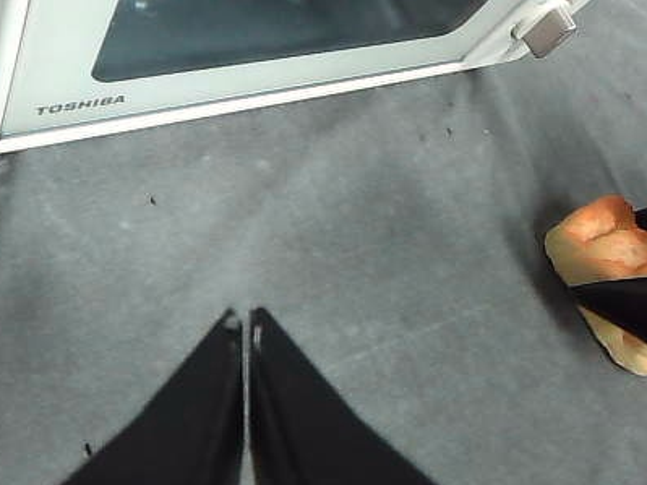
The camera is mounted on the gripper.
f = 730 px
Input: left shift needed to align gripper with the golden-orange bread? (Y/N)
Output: N.
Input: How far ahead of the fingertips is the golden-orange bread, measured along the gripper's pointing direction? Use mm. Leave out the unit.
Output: 284
